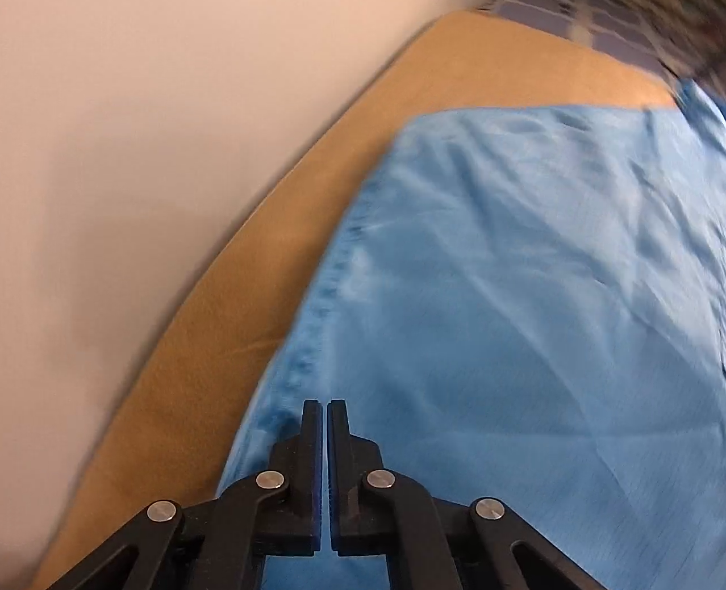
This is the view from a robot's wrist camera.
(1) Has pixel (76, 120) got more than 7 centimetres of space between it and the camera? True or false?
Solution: True
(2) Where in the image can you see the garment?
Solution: (530, 312)
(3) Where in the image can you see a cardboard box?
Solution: No cardboard box in this image
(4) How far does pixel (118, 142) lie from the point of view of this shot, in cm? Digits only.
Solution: 14.2
